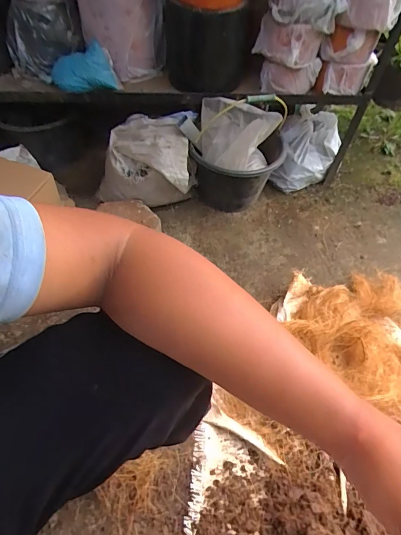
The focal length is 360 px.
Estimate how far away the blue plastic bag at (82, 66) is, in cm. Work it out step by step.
Edge pixels: (51, 80), (119, 80)
Real size ≈ 16.3 cm
Size in pixels = 119 - 51 = 68 px
Depth = focal length × real size / size in pixels = 360 × 16.3 / 68 = 86.3 cm
